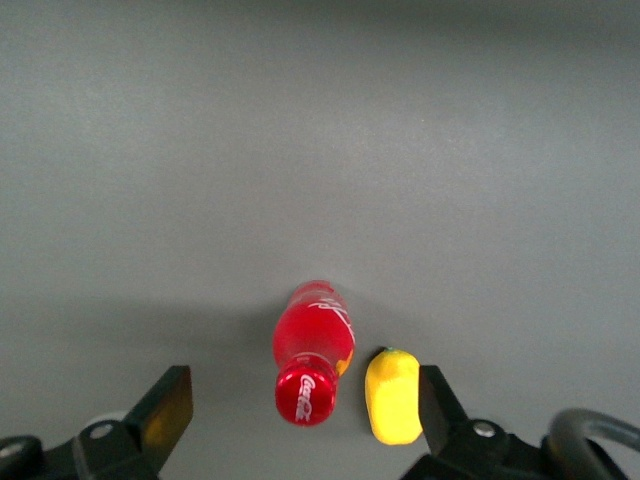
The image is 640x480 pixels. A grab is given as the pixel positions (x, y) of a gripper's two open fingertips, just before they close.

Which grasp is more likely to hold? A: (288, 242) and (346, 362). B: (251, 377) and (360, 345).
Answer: B

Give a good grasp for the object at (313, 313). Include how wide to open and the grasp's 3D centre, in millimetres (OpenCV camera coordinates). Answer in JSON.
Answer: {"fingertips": [[261, 356], [358, 364]], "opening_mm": 49, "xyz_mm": [-7, 60, 192]}

